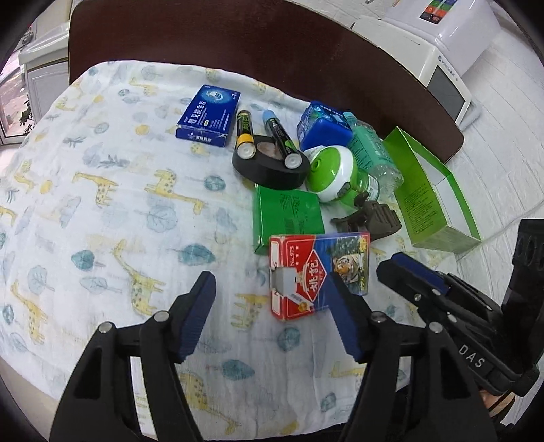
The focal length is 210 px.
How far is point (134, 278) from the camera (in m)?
0.118
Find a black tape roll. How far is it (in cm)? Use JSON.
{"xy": [267, 171], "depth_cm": 16.5}
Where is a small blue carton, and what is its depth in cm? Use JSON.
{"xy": [206, 120], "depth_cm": 19.2}
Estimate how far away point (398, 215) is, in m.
0.281
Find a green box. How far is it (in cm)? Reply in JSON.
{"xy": [280, 212], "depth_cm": 16.8}
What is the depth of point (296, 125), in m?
0.280
